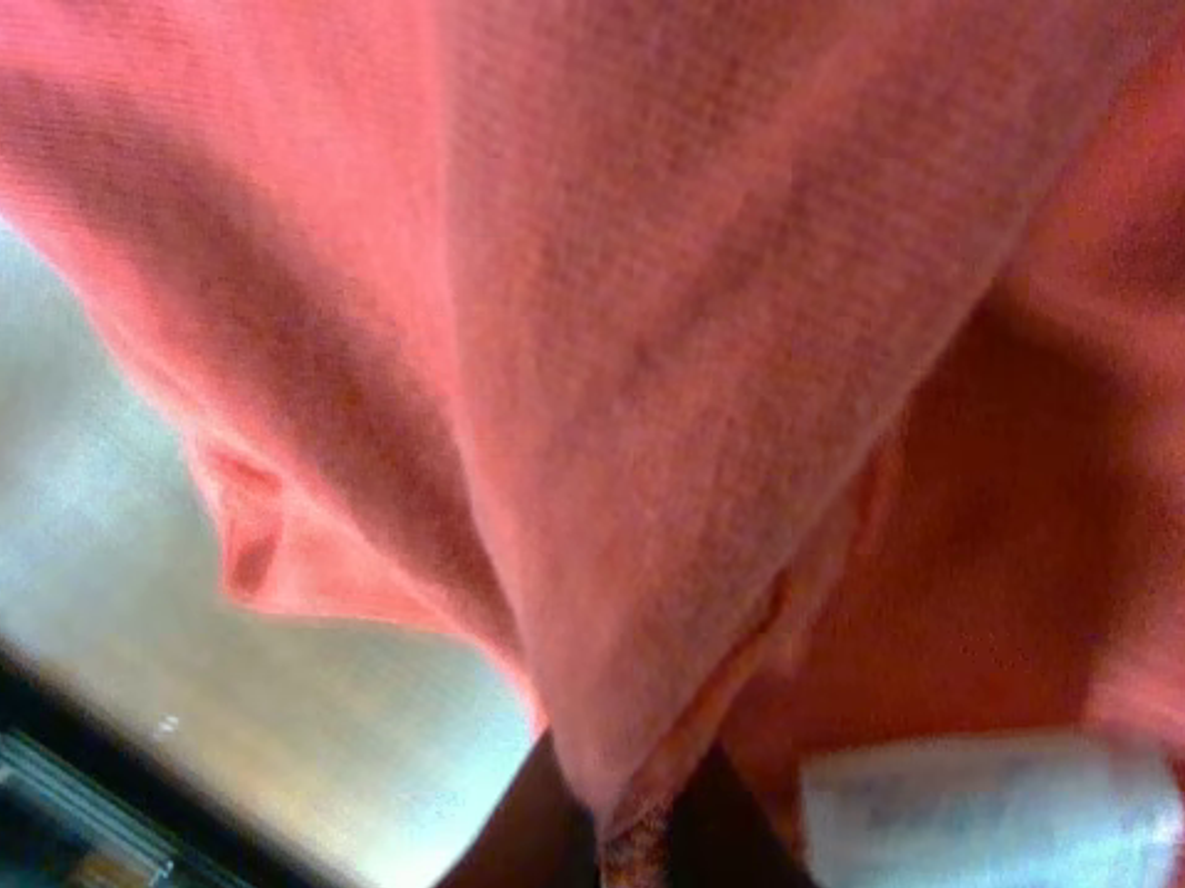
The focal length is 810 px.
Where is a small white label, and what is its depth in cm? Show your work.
Pixel: (971, 812)
Edges: (802, 812), (1183, 812)
Apparent size = 1183 - 802 = 381 px
Actual size ~ 7.0 cm
Depth = focal length * actual size / apparent size = 810 * 7.0 / 381 = 14.9 cm
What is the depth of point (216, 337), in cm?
14.3
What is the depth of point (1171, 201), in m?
0.094
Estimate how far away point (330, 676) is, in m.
0.238
